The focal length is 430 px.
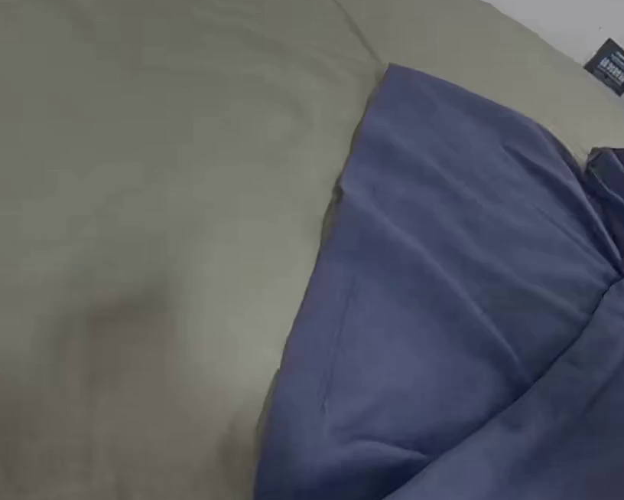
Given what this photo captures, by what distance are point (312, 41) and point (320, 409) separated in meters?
0.304

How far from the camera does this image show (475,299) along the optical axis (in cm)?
22.3

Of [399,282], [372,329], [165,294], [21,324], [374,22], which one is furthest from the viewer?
[374,22]

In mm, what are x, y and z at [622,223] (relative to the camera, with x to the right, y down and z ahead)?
(302, -45, 363)

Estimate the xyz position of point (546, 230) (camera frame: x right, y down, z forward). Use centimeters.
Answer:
(17.4, -2.3, 29.9)

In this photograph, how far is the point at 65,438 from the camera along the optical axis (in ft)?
0.398

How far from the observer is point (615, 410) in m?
0.229

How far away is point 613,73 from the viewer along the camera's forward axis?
107.2cm

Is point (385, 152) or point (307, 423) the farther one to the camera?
point (385, 152)

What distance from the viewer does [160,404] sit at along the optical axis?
14.0 cm

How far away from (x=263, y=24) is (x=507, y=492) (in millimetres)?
371

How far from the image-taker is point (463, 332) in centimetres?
20.8

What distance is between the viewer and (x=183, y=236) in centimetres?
18.6

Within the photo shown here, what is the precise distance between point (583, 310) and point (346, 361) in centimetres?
19.6

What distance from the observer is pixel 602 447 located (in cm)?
20.8

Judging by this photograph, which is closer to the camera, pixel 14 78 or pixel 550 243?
pixel 14 78

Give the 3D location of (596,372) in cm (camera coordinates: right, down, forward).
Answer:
(18.4, 6.9, 23.3)

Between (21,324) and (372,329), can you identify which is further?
(372,329)

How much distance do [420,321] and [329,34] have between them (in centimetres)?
28.6

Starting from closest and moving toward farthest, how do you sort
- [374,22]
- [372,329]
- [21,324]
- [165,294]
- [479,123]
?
1. [21,324]
2. [165,294]
3. [372,329]
4. [479,123]
5. [374,22]

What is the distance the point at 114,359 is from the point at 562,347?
24.7 centimetres

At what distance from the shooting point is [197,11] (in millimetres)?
320
